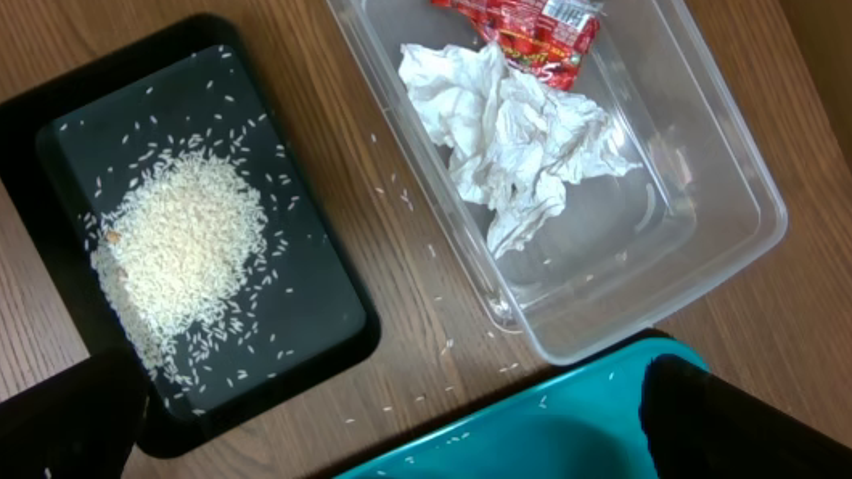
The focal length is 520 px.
Would the teal tray at pixel column 560, row 431 have to move rightward in the picture to reach its centre?
No
Would nudging the camera leftward bring the teal tray at pixel column 560, row 431 closer to the middle of the view?
No
